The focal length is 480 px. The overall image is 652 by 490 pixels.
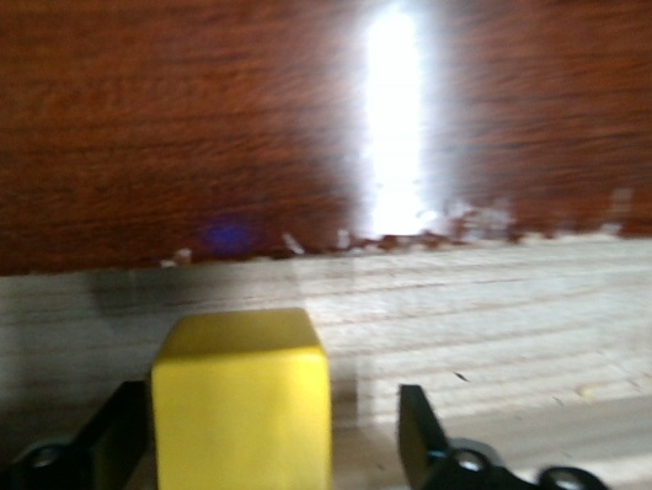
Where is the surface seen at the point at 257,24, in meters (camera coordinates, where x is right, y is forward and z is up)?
(-0.013, 0.089, 0.042)

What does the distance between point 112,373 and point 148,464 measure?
35 mm

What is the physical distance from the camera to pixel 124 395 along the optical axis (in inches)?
5.46

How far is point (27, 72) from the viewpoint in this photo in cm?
8.4

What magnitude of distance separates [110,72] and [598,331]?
0.206m

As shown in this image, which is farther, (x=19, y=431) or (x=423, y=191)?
(x=19, y=431)

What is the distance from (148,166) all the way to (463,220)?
0.208ft

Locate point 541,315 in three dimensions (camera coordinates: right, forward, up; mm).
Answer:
(89, 200, -29)

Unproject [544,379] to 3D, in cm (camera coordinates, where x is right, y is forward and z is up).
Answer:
(9.1, 20.2, -5.6)

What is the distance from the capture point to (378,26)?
9.2cm

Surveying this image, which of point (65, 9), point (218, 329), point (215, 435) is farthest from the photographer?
point (218, 329)

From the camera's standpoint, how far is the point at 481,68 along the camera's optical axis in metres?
0.096

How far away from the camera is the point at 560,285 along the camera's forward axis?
0.654 ft

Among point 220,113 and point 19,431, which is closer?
point 220,113

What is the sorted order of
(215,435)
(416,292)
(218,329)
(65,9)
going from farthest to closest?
1. (416,292)
2. (218,329)
3. (215,435)
4. (65,9)

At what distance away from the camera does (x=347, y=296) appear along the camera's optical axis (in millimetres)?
187

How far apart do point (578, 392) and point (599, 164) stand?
0.139 meters

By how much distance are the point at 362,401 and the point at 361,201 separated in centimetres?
12.0

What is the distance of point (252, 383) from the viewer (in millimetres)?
129

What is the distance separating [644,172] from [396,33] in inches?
2.42

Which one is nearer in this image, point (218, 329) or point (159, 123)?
point (159, 123)

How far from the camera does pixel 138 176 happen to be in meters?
0.088

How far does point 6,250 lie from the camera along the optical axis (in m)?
0.086
